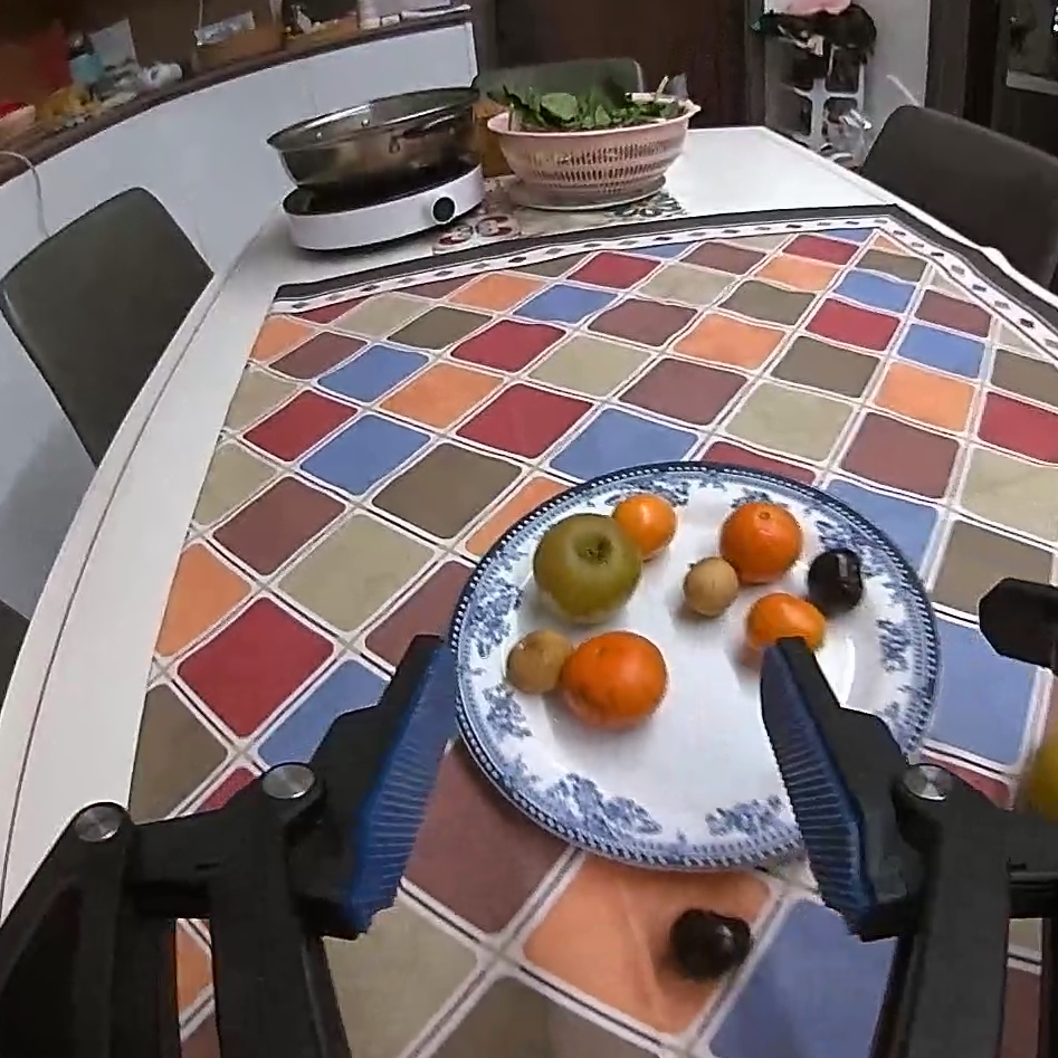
> From the camera's view, the space between the dark plum seen at <837, 579> and the green apple seen at <589, 568> lies on which side of the green apple seen at <589, 568>, right or left?
right
> After a quarter turn counterclockwise, is the dark plum seen at <837, 579> below or above the green apple seen at <589, 568>?
above
